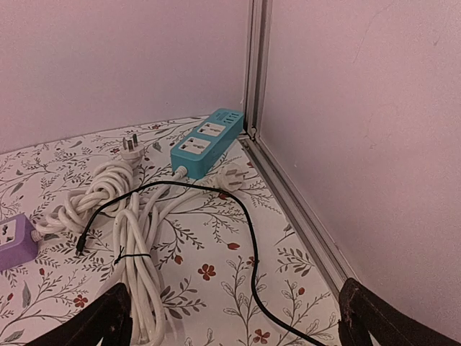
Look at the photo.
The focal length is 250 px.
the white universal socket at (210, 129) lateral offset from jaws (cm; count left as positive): 3.1
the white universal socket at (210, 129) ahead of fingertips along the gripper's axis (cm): 29.6
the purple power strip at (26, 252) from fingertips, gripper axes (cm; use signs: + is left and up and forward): [22.3, -7.3, 7.6]
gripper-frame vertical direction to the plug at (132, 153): down
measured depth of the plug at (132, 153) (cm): 32.6
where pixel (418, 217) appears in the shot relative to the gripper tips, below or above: above
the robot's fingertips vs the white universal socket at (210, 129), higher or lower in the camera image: lower
